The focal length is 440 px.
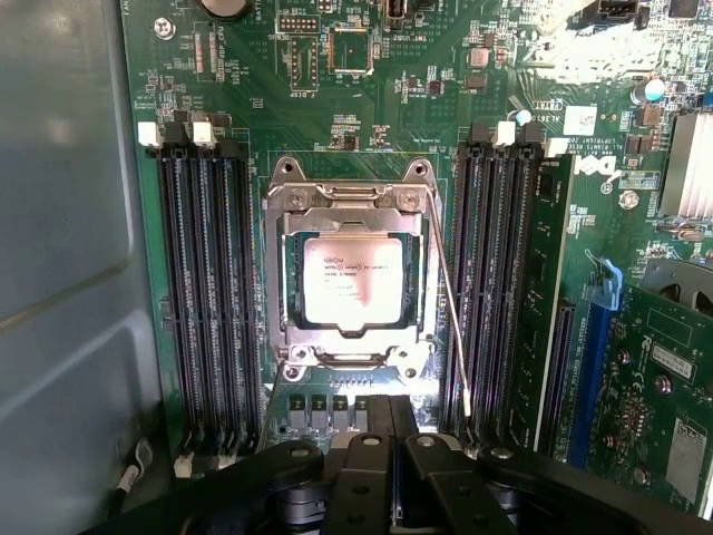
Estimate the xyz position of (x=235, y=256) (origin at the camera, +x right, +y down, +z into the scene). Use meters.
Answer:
(-0.053, -0.007, 0.192)

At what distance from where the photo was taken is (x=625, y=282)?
187mm

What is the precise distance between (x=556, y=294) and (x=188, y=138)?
0.154 metres

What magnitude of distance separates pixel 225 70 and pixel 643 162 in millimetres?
181

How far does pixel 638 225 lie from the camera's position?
196 millimetres

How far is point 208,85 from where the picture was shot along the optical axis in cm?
17.6

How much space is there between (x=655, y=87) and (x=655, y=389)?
11.9 cm

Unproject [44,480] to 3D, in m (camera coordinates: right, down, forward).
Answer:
(-0.093, 0.062, 0.129)

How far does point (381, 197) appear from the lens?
186 millimetres

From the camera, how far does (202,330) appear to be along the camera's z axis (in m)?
0.200

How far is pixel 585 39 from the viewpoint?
6.91 inches

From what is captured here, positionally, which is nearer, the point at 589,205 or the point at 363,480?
the point at 363,480

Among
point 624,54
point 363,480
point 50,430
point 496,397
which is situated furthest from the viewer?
point 496,397

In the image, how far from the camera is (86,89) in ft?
0.499

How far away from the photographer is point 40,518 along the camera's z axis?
127mm

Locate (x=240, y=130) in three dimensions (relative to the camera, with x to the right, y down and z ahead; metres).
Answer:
(-0.048, -0.059, 0.181)

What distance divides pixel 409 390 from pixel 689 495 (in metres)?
0.111

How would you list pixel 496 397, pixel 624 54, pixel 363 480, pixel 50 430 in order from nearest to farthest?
1. pixel 363 480
2. pixel 50 430
3. pixel 624 54
4. pixel 496 397

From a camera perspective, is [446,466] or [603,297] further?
[603,297]

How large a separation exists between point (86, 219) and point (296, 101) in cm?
9.1

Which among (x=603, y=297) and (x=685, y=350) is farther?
(x=603, y=297)

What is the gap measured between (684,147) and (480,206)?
86 millimetres

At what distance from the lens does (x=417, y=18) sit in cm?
17.2
